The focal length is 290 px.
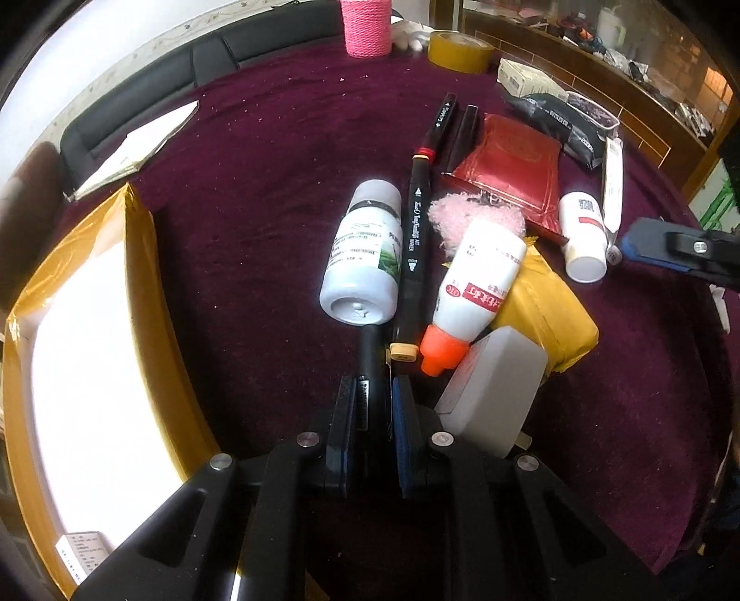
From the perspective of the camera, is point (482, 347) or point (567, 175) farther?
point (567, 175)

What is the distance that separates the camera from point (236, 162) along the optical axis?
0.676 feet

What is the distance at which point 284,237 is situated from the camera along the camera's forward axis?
0.165m

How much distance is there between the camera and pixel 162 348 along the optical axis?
4.42 inches

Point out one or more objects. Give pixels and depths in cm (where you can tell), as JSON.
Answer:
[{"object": "yellow packet", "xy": [550, 318], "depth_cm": 10.8}, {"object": "red ring", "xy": [426, 153]}, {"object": "black marker", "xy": [370, 351], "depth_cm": 12.2}, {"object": "orange-capped white bottle", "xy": [476, 287], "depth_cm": 10.2}, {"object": "grey cap", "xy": [377, 193], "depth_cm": 14.0}]

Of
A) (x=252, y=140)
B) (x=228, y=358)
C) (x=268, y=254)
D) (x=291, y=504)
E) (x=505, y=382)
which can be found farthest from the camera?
(x=252, y=140)

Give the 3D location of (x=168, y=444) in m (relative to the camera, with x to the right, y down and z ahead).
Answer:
(-0.075, 0.048, 0.078)

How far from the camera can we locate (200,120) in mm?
265

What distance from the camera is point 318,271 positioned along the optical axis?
0.154 meters

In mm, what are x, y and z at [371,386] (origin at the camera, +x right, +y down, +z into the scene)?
(0, 30, 113)

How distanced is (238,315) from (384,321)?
0.266 ft

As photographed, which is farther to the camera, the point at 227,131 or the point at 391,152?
the point at 227,131

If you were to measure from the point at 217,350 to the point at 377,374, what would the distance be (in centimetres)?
8.8

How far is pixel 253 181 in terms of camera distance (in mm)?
192

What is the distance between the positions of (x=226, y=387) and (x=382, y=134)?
0.742 ft

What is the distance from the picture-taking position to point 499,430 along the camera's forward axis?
0.259 feet

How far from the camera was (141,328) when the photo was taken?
0.103 m

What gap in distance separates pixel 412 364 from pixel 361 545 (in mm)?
89
